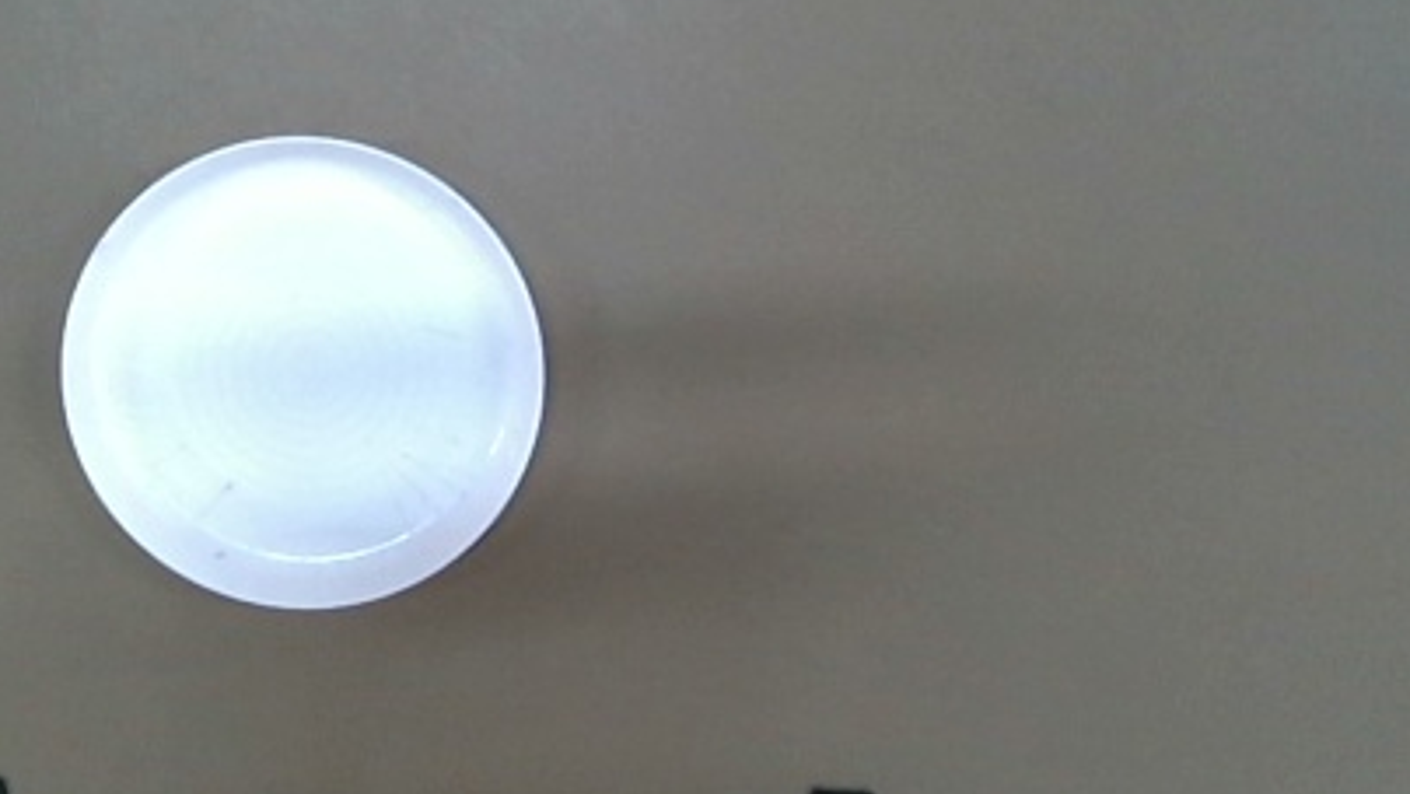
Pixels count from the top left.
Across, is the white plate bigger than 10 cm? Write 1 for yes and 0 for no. 1
